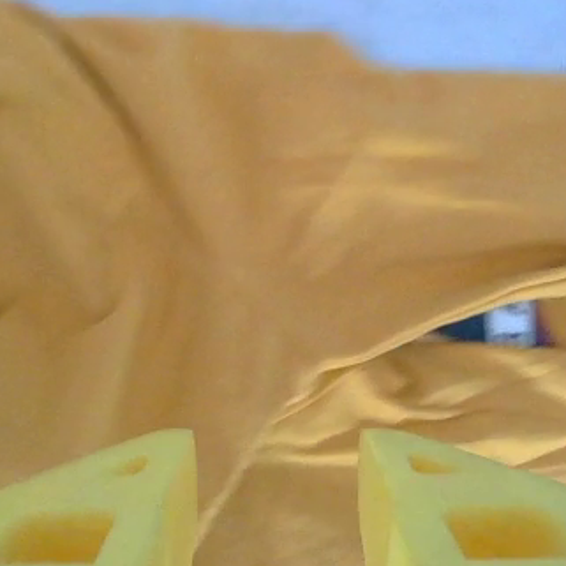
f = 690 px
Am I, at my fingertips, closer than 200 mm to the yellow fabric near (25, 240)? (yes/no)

Yes.

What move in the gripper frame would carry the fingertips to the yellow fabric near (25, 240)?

Left by 79 mm, down by 35 mm, forward by 124 mm.

